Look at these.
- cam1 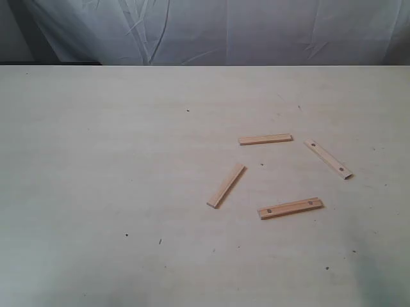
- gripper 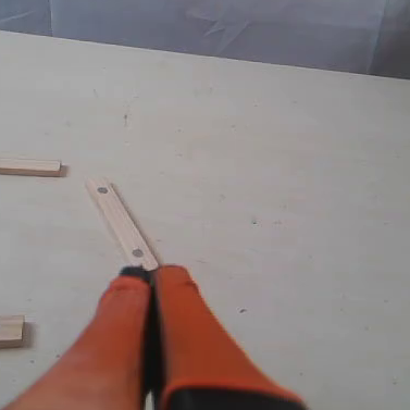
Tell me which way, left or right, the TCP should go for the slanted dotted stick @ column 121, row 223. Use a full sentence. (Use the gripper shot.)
For alignment with the slanted dotted stick @ column 121, row 223, the direction of travel is left.
